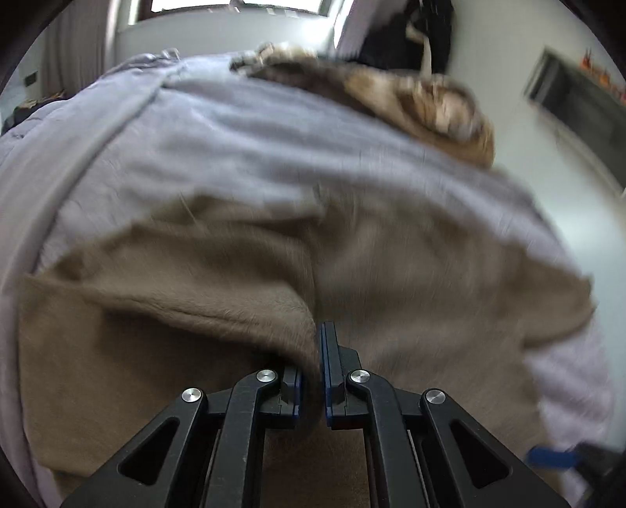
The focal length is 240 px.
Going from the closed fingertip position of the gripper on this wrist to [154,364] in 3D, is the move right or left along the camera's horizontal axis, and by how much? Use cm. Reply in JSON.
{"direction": "left", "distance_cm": 11.3}

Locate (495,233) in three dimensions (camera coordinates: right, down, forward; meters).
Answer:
(0.273, -0.048, 0.288)

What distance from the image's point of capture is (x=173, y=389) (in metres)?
0.127

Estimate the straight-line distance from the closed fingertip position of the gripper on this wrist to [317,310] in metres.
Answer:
0.065

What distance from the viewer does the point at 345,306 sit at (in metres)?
0.204

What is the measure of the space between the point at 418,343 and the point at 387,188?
184mm

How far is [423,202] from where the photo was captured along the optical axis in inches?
10.93

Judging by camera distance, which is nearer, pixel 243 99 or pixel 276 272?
pixel 276 272

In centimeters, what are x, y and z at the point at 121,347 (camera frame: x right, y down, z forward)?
(-14.5, 6.2, 13.2)

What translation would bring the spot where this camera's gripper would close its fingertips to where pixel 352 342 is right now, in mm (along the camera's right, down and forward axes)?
(32, 27, 57)

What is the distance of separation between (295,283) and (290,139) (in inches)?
9.49

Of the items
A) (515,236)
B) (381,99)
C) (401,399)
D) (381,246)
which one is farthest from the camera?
(381,99)

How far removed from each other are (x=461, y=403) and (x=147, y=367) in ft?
0.835

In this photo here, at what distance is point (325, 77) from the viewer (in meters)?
0.423

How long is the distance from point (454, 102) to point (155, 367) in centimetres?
71.5

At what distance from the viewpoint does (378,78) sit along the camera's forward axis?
1.333ft

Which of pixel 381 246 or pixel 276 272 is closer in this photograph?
pixel 276 272

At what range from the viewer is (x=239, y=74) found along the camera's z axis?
0.539 meters

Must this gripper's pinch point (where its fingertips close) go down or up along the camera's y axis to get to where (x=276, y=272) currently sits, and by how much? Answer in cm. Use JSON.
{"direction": "up", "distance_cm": 2.9}

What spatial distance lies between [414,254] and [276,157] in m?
0.212

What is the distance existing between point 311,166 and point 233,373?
0.823 ft

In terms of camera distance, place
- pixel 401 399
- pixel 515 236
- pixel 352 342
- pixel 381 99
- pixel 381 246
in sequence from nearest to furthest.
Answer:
pixel 401 399, pixel 352 342, pixel 381 246, pixel 515 236, pixel 381 99

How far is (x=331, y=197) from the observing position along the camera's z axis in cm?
25.7

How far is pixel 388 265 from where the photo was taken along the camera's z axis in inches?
9.02

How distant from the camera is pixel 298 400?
0.076 m

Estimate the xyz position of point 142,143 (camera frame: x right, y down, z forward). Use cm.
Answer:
(-29.0, -20.6, 29.4)
